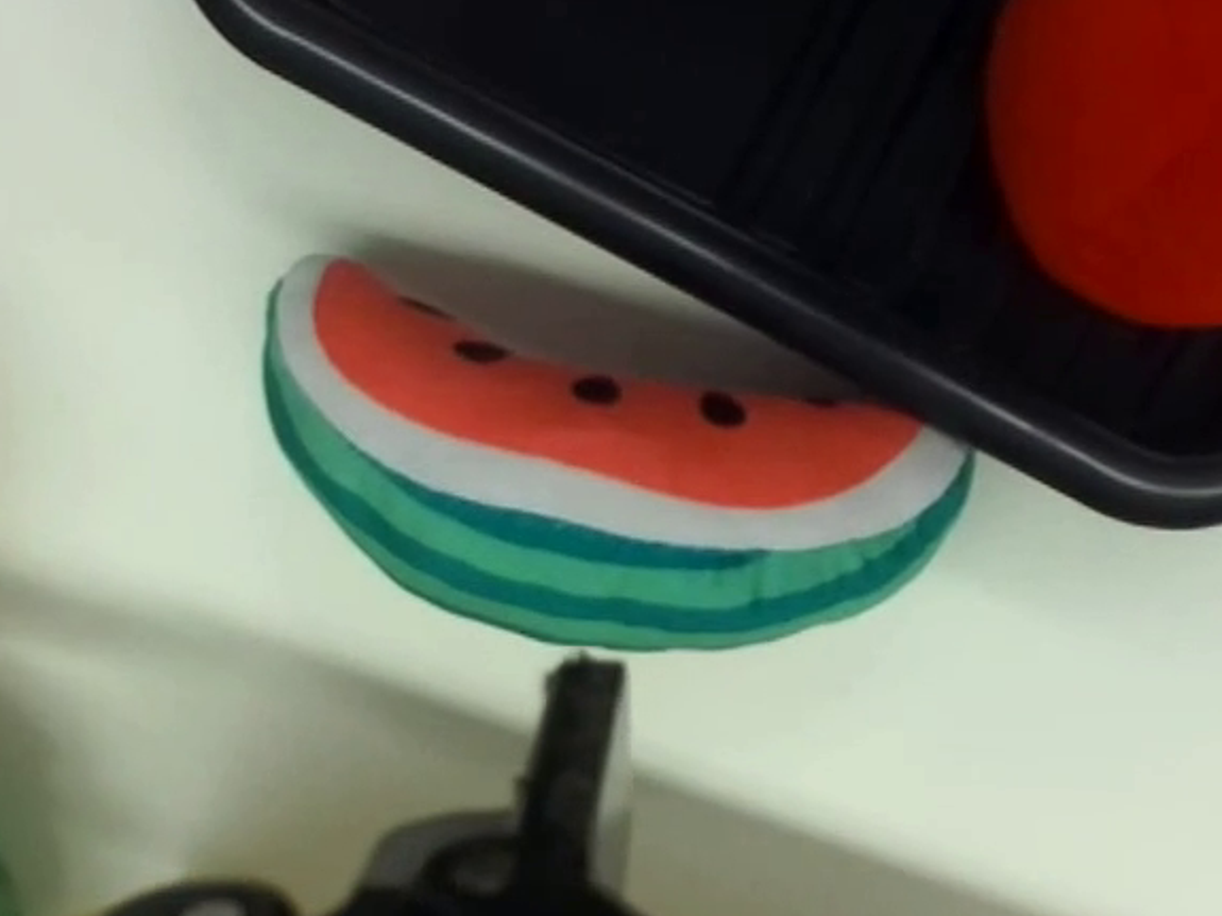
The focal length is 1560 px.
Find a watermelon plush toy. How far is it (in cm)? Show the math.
Location: (615, 513)
Endpoints: (266, 401), (910, 578)
Size in the image = sqrt((910 - 266)**2 + (578 - 401)**2) = 668 px
Actual size ~ 11.9 cm
Distance = focal length * actual size / size in the image = 1560 * 11.9 / 668 = 27.8 cm
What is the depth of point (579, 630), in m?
0.270
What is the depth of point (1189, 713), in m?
0.319
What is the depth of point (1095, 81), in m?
0.244
